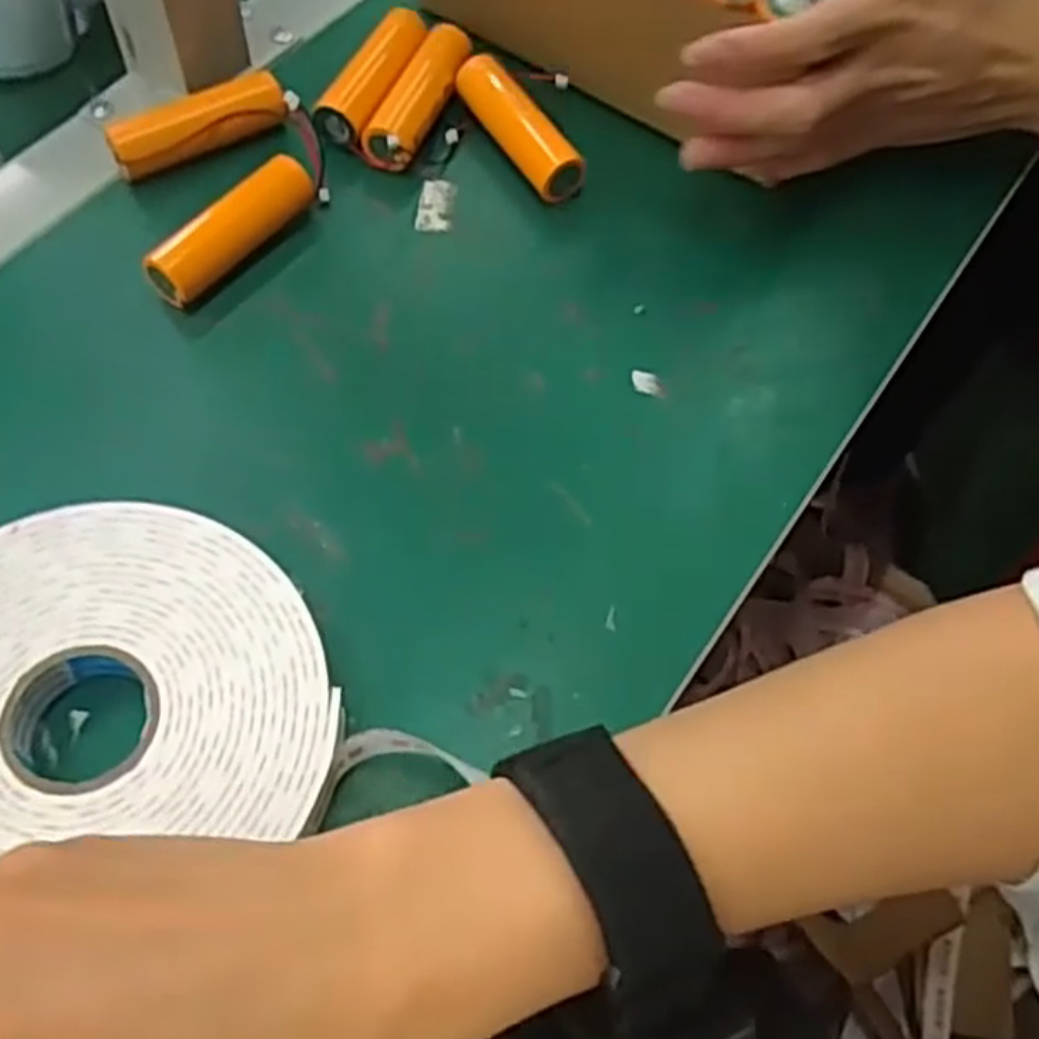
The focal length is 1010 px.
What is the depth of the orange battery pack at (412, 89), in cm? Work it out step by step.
Endpoints: (459, 28), (374, 167)
True size ≈ 6.9 cm
Size in the image = √((459 - 374)² + (167 - 28)²) = 163 px
Distance from the camera = focal length · true size / size in the image = 1010 · 6.9 / 163 = 42.8 cm
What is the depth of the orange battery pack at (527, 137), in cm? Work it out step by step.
Endpoints: (465, 61), (575, 193)
True size ≈ 7.2 cm
Size in the image = √((575 - 465)² + (193 - 61)²) = 172 px
Distance from the camera = focal length · true size / size in the image = 1010 · 7.2 / 172 = 42.3 cm
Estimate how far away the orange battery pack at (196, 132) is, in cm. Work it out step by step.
Endpoints: (113, 155), (284, 91)
True size ≈ 7.5 cm
Size in the image = √((284 - 113)² + (155 - 91)²) = 183 px
Distance from the camera = focal length · true size / size in the image = 1010 · 7.5 / 183 = 41.4 cm
